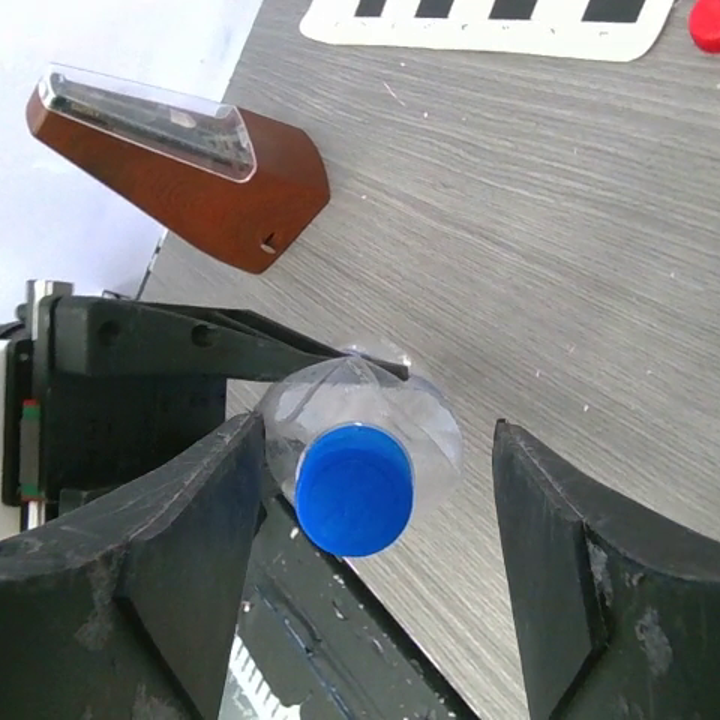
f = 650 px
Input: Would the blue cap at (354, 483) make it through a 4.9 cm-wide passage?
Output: yes
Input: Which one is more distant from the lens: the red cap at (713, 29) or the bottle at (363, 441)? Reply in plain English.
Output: The red cap is further.
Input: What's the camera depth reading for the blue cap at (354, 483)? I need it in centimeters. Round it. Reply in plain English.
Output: That's 16 cm.
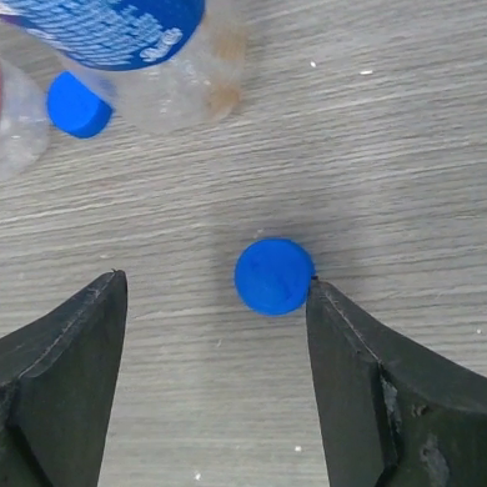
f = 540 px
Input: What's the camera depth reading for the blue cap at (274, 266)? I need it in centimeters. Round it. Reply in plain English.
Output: That's 21 cm.
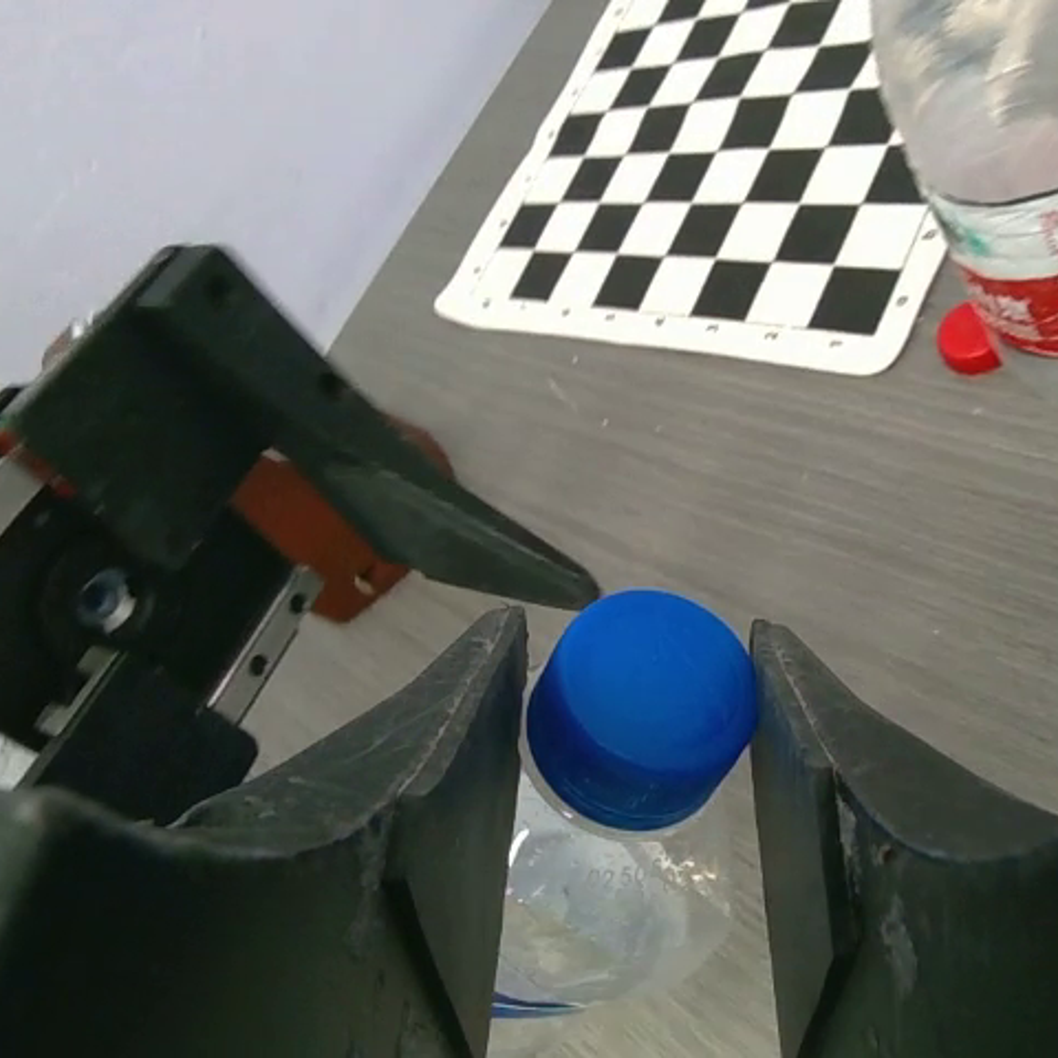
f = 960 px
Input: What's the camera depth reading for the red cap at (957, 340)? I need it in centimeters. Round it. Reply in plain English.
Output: That's 40 cm.
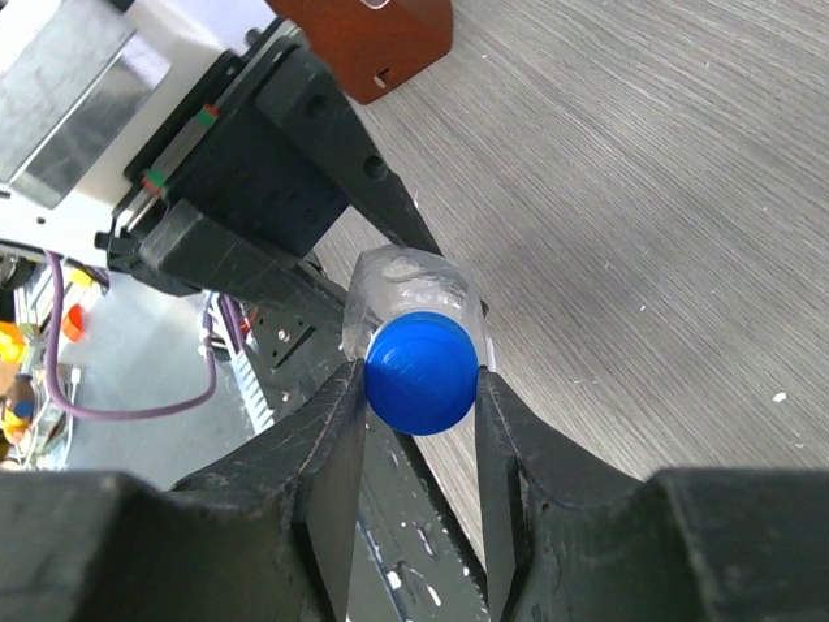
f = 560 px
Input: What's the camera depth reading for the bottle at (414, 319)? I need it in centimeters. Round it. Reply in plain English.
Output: That's 14 cm.
